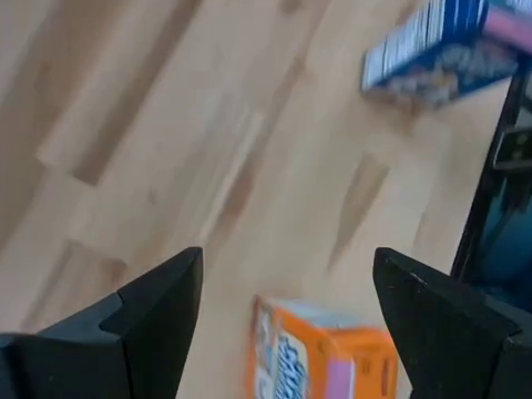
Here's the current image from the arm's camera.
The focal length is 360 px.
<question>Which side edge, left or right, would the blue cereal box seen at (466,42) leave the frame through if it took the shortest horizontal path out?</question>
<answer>Right</answer>
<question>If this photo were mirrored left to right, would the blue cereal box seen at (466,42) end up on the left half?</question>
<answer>Yes</answer>
